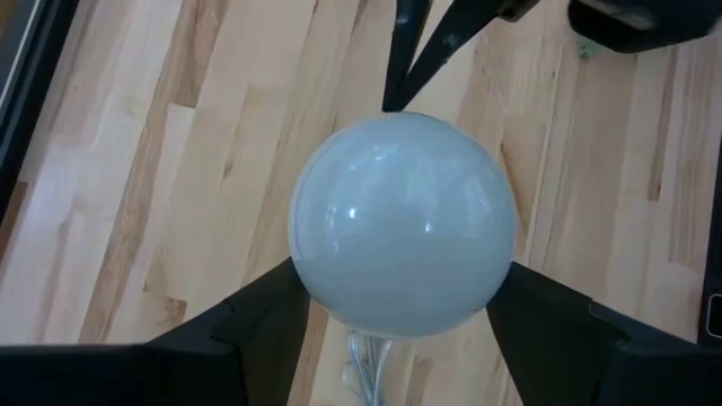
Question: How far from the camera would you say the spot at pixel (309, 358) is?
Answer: 36 cm

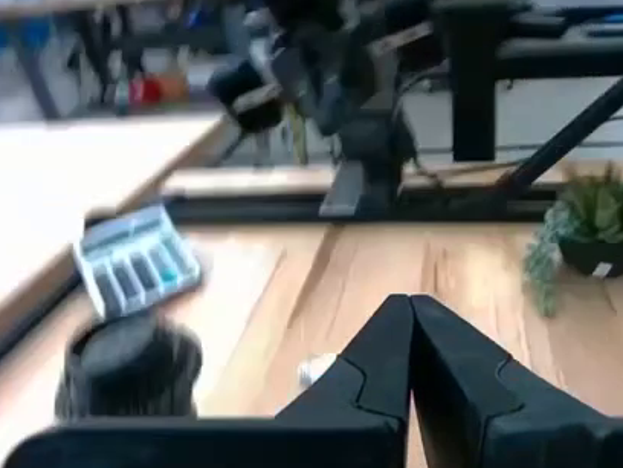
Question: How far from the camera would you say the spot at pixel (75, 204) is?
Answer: 88 cm

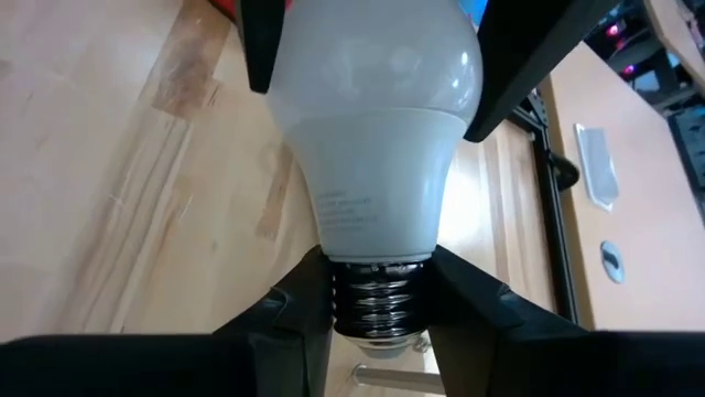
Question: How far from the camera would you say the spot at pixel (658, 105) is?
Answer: 284 cm

